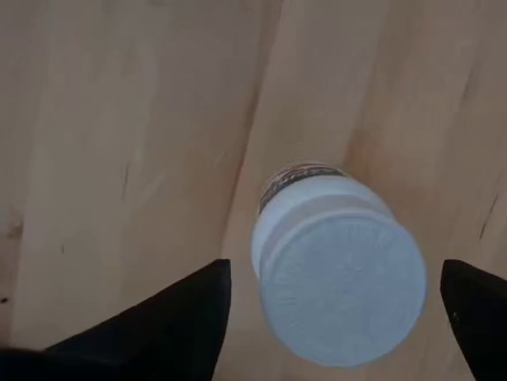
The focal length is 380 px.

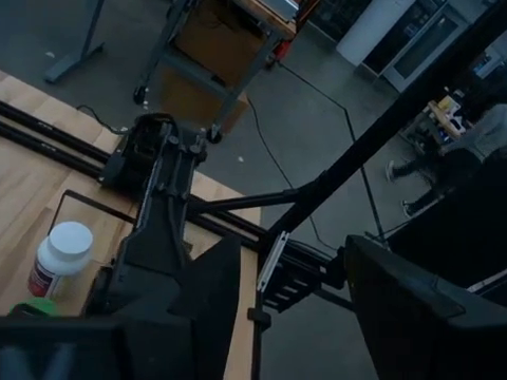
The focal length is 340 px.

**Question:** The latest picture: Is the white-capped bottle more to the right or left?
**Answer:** left

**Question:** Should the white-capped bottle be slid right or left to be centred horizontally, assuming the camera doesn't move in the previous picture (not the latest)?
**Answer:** left

